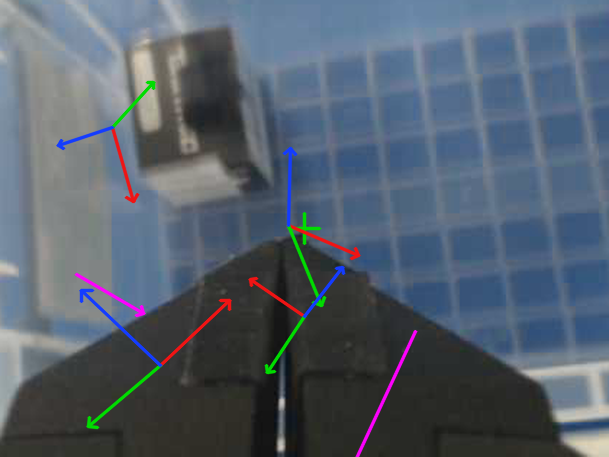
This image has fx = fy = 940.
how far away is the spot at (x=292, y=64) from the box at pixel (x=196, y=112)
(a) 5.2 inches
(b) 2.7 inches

b

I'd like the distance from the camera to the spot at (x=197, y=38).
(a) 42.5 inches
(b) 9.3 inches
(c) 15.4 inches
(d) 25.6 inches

c

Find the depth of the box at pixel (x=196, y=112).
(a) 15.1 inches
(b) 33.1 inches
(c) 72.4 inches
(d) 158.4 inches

a

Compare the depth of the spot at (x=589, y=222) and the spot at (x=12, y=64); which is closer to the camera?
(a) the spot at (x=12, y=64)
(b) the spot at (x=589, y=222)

a

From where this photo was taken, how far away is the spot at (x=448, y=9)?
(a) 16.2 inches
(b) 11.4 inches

a

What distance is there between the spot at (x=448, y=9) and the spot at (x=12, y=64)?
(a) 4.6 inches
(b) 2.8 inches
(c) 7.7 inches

c

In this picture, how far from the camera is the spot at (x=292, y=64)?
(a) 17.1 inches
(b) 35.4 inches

a

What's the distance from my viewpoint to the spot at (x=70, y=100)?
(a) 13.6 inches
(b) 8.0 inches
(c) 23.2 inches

a

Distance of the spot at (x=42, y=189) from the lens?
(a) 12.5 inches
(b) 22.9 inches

a

